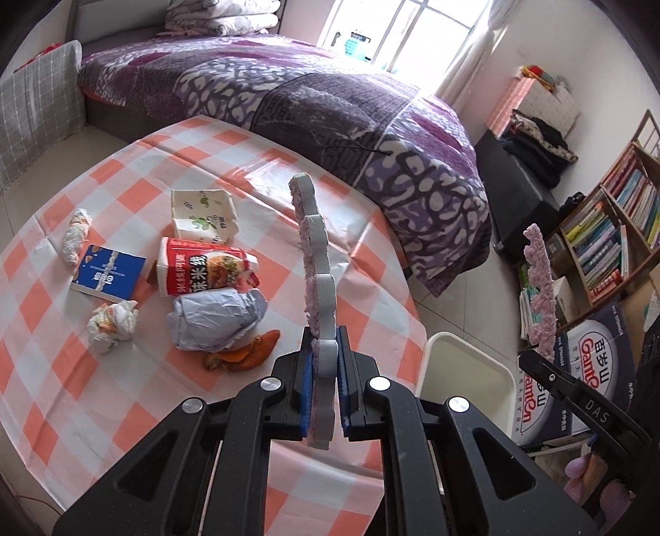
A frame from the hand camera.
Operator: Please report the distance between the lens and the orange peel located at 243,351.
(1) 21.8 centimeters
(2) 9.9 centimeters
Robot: 1
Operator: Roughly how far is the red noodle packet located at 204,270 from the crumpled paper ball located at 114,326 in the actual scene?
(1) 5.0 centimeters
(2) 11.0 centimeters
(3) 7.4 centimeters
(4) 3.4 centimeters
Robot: 2
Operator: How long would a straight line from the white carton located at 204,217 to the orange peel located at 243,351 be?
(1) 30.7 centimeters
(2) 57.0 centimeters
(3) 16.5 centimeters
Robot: 3
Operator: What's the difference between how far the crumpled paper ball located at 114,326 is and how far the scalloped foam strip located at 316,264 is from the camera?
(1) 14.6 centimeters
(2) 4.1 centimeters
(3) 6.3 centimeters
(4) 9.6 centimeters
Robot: 3
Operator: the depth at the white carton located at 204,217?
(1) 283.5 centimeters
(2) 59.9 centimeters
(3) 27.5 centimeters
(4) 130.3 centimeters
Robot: 3
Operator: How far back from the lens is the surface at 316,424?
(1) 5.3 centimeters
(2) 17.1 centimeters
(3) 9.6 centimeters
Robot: 3
